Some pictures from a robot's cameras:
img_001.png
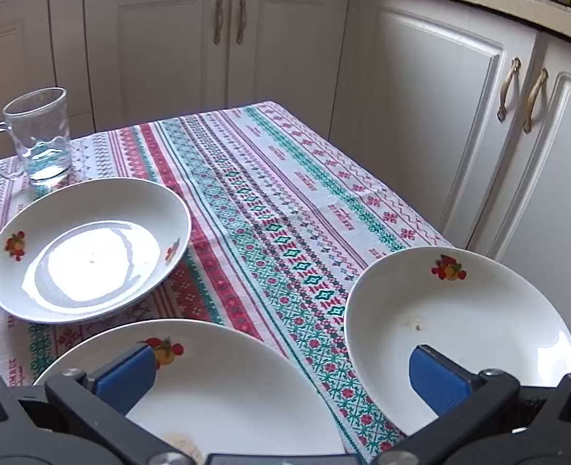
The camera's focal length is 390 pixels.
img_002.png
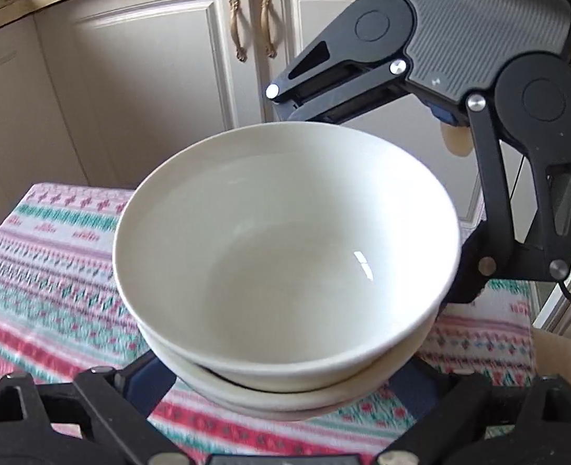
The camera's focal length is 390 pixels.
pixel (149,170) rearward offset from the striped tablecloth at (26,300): 75 centimeters
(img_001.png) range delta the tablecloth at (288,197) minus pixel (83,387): 32 centimeters
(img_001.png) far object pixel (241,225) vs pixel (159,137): pixel (159,137)
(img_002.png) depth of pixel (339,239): 16 centimeters
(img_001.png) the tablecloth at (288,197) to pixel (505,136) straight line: 59 centimeters
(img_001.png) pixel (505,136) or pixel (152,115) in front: pixel (505,136)
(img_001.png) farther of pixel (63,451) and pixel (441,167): pixel (441,167)
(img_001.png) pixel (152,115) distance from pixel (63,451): 106 centimeters
